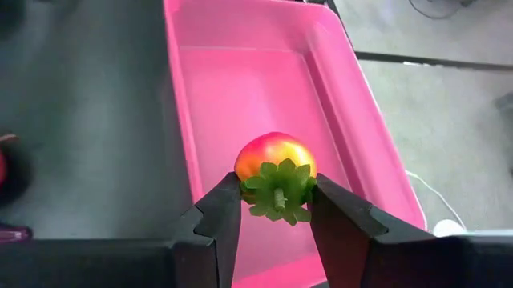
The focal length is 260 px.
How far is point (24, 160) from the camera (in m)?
0.19
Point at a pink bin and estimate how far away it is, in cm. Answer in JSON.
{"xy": [241, 72], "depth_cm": 29.5}
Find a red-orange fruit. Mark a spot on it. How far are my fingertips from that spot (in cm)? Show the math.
Where the fingertips would meet: at (280, 186), depth ≈ 10.9 cm
Red-orange fruit: at (275, 158), depth ≈ 9.5 cm
Forward = object depth - fingertip depth = 9.5 - 10.9 = -1.4 cm
Right of the fingertips ≈ -0.3 cm
Down from the fingertips ≈ -1.3 cm
Distance = sqrt(forward^2 + right^2 + down^2) = sqrt((-1.4)^2 + (-0.3)^2 + (-1.3)^2) = 1.9 cm
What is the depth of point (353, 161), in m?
0.28
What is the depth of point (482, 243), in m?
0.04
